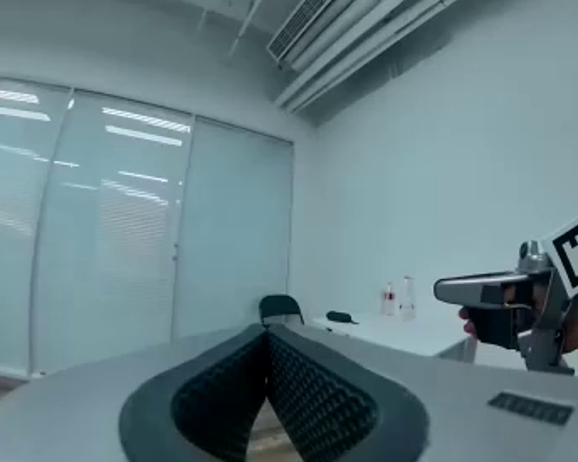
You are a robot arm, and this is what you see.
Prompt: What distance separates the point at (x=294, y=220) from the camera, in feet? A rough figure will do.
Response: 9 ft

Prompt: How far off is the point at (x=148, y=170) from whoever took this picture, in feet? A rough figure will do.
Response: 6 ft

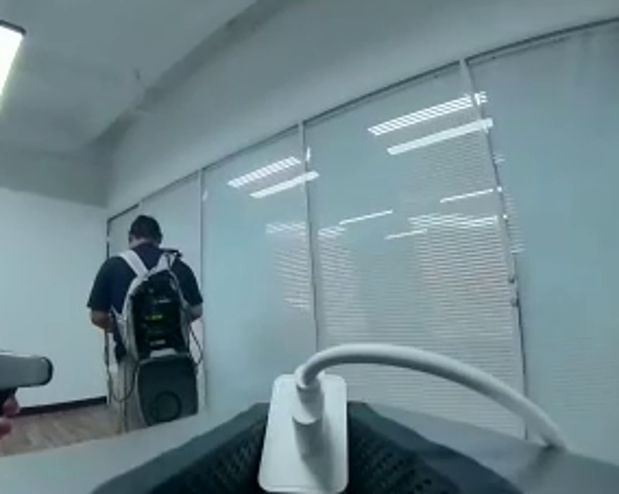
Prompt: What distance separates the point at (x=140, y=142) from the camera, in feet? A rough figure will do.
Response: 12 ft

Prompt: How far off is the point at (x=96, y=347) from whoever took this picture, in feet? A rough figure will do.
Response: 12 ft

